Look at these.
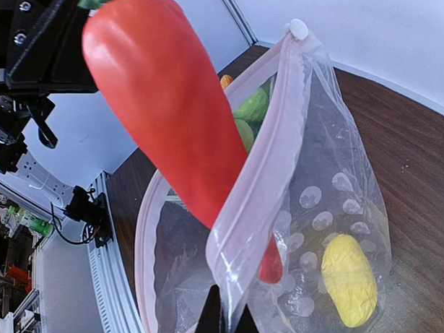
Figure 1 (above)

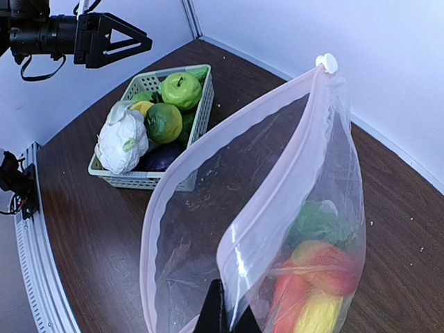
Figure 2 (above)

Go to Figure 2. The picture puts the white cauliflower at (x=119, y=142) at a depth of 34.8 centimeters.
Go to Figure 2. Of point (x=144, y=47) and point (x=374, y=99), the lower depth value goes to point (x=144, y=47).
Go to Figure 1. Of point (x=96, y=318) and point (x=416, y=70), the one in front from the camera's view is point (x=416, y=70).
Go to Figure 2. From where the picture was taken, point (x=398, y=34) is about 27.3 centimeters away.
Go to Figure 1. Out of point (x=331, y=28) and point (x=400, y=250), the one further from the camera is point (x=331, y=28).
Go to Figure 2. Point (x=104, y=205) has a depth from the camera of 45.3 centimeters.
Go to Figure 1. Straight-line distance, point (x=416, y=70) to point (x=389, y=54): 6.6 centimeters.
